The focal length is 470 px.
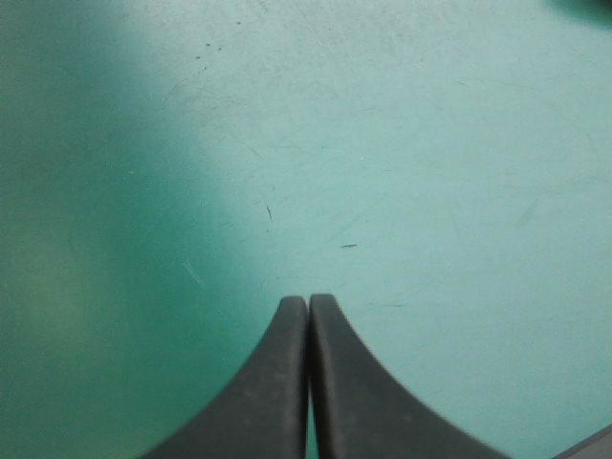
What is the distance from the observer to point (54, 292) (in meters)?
0.264

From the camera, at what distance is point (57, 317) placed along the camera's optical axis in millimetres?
257

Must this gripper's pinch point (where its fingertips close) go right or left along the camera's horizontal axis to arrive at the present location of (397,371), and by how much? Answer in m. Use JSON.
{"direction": "right", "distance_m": 0.045}

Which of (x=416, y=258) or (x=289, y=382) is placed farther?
(x=416, y=258)

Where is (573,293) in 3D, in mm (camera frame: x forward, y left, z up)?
(247, -140, -45)

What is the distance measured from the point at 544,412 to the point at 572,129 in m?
0.167

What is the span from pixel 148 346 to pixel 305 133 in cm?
15.5

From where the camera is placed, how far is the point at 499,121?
11.71 inches

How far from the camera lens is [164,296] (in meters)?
0.258

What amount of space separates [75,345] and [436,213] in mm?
208

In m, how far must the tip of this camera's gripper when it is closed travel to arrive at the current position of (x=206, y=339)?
0.141

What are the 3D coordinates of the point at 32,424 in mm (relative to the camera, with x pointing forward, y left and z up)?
(233, 132, -107)

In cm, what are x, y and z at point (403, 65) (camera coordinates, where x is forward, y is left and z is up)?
(32.3, -6.9, 9.6)

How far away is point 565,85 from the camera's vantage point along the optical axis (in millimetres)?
307

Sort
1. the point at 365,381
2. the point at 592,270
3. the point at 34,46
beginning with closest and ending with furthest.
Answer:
the point at 365,381 → the point at 592,270 → the point at 34,46

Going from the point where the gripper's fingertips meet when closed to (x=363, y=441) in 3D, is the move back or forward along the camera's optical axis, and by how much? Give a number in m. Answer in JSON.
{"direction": "back", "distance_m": 0.059}

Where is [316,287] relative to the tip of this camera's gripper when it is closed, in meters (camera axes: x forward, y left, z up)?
(0.135, -0.006, -0.013)

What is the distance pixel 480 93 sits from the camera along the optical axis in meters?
0.308

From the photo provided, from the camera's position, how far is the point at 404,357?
0.237m

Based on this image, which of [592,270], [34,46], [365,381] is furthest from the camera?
[34,46]

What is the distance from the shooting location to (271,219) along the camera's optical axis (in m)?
0.275

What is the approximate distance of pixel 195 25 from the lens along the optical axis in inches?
14.00

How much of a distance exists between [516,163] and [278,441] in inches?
10.38

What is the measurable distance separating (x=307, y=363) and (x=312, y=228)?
17.4 cm

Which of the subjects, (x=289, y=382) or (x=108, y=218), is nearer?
(x=289, y=382)

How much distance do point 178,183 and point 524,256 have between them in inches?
8.00
